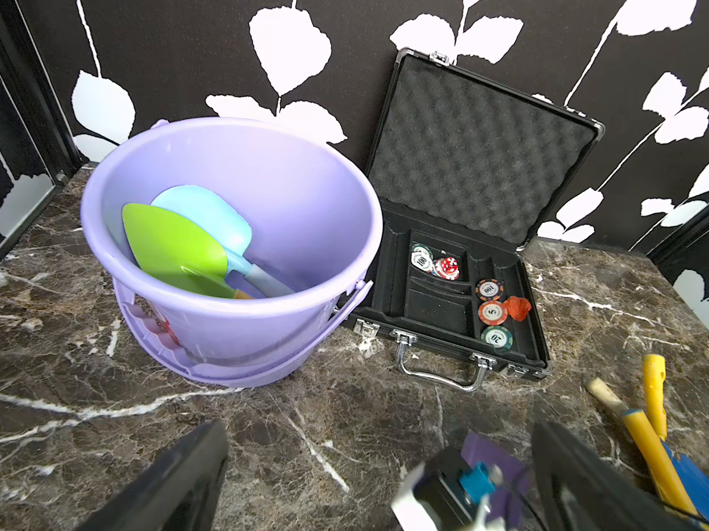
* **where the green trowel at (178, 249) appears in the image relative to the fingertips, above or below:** above
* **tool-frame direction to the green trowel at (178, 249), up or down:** down
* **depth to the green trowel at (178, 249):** 275 mm
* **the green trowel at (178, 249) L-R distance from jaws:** 172 mm left
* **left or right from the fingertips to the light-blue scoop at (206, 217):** left
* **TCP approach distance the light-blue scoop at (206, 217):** 221 mm
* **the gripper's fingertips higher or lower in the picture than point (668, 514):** higher
